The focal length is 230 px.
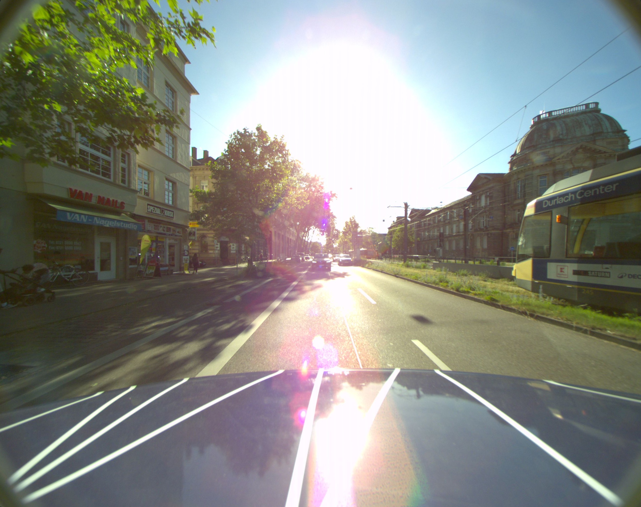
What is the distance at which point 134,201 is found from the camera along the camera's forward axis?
1224cm

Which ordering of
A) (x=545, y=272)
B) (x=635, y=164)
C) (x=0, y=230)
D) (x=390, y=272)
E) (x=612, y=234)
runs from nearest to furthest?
(x=635, y=164) < (x=612, y=234) < (x=545, y=272) < (x=0, y=230) < (x=390, y=272)

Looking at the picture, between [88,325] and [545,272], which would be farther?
[545,272]

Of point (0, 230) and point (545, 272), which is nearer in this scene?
point (545, 272)

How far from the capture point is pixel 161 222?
49.7 ft

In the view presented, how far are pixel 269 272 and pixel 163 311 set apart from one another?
362 inches

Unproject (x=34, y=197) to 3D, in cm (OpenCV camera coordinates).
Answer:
(-1073, -219, 840)

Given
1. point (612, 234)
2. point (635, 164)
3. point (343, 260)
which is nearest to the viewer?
point (635, 164)

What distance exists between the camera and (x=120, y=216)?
12006 millimetres

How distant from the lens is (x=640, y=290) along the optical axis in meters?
4.12

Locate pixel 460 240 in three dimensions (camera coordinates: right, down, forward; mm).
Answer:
(37300, -4009, 60439)

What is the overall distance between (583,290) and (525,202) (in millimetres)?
3026

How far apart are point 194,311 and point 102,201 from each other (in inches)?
322

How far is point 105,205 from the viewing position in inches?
419

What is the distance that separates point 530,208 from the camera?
643cm

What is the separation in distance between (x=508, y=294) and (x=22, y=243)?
17.2 m

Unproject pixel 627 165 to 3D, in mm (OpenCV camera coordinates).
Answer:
(6128, -1812, 4515)

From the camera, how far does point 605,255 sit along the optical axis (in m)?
5.02

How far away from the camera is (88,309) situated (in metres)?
6.84

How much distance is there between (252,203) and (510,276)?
54.1ft

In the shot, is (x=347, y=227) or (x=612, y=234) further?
(x=347, y=227)

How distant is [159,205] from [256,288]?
9.62m

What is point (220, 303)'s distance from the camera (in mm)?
8234
